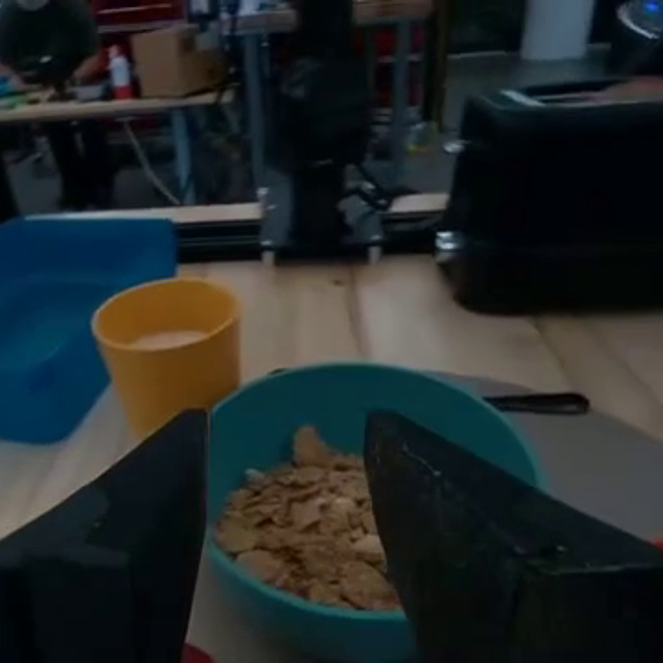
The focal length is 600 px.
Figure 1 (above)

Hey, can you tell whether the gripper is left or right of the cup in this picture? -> right
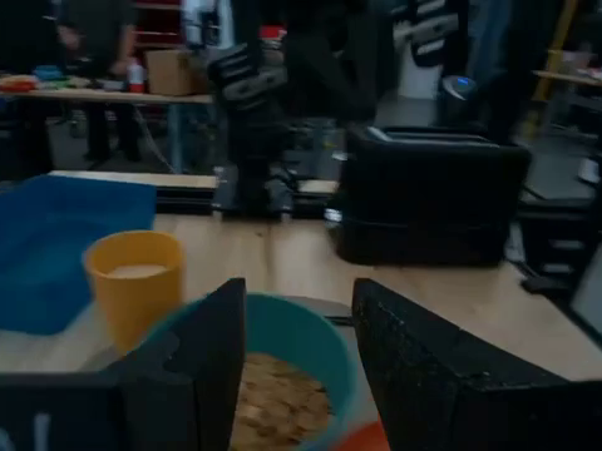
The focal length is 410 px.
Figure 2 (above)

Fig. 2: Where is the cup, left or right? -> left
